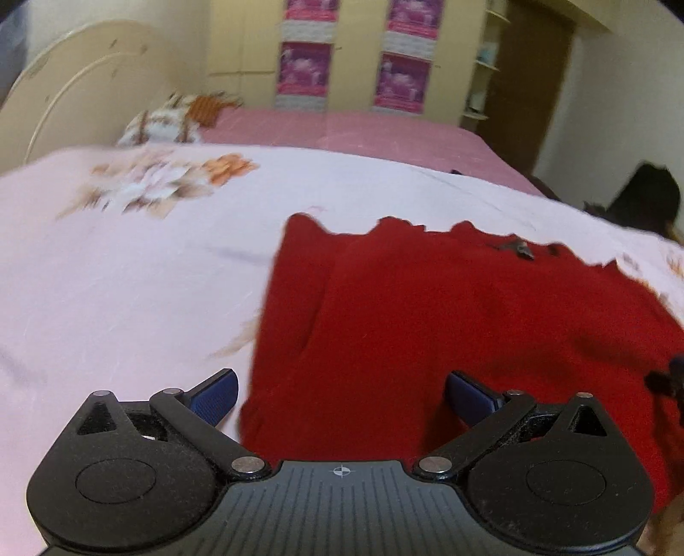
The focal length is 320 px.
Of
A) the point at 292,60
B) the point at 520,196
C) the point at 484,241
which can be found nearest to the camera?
the point at 484,241

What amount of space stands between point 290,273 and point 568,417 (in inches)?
6.10

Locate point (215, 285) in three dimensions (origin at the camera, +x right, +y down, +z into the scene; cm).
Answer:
(-8.4, -0.8, 20.0)

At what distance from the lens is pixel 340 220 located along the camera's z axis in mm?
274

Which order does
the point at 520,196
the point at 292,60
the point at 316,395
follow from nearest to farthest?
the point at 316,395 < the point at 520,196 < the point at 292,60

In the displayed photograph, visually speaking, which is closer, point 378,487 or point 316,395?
point 378,487

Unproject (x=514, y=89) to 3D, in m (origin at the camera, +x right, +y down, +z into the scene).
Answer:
(1.650, -1.998, 2.241)

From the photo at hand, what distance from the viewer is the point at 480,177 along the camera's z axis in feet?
3.600

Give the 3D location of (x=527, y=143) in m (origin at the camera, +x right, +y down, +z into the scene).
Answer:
(1.941, -1.605, 2.640)

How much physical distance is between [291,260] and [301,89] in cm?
242.9

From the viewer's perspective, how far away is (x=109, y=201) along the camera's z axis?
0.252m

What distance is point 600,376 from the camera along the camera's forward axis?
5.73 inches

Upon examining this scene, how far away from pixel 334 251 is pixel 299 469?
0.161 m

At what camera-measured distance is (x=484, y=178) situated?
1103 mm

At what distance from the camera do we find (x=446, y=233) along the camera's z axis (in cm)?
27.2

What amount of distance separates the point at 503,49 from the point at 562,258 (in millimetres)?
3072

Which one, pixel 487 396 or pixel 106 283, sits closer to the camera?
pixel 487 396

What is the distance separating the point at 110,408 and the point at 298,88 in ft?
8.366

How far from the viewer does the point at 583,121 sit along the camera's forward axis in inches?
80.45

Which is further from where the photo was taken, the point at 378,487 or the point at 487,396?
the point at 487,396

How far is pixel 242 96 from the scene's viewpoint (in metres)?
2.030

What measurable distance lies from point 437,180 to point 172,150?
1.154 feet

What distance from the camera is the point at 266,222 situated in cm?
25.5
